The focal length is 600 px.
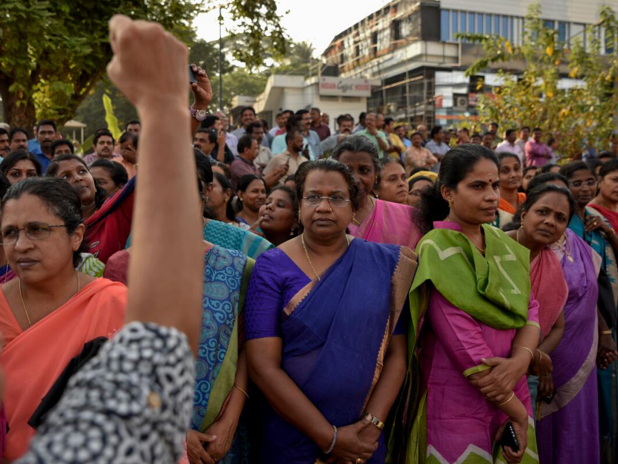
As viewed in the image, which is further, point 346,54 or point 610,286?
point 346,54

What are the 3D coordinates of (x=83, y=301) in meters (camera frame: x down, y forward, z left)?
(0.26, 2.20, 0.83)

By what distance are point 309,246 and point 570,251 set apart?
1.87 meters

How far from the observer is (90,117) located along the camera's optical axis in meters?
40.4

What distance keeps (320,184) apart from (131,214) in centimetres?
107

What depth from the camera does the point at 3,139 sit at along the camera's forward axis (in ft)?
25.5

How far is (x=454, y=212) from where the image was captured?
321cm

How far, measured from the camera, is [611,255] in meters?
4.62

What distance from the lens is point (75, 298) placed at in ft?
7.23

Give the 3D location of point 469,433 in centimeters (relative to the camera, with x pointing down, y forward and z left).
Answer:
(94, 282, -75)

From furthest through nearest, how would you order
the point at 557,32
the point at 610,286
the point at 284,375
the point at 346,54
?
the point at 346,54
the point at 557,32
the point at 610,286
the point at 284,375

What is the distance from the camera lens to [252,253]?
11.1 feet

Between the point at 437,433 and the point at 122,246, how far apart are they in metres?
1.93

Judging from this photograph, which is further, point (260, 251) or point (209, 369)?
point (260, 251)

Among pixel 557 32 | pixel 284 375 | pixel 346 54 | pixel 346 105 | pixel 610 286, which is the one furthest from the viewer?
pixel 346 54

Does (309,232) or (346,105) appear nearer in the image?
(309,232)

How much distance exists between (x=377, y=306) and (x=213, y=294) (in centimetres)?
76

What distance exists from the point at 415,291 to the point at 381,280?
183mm

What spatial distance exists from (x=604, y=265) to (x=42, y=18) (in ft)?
25.5

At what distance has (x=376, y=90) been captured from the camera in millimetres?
38417

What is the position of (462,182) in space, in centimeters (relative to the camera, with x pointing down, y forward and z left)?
(-26, 317, -80)

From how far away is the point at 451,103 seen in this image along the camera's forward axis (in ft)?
109

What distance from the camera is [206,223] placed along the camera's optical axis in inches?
132
